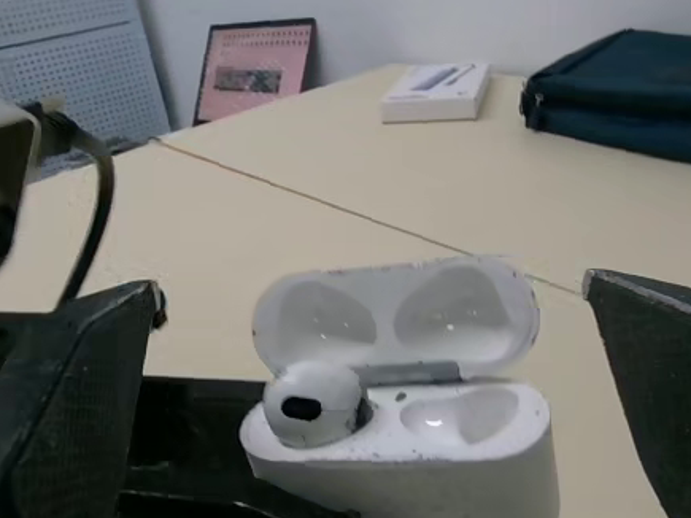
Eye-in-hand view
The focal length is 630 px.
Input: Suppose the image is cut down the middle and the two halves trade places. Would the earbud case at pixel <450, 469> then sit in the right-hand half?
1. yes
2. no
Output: 2
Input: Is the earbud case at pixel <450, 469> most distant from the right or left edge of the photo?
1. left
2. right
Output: 1
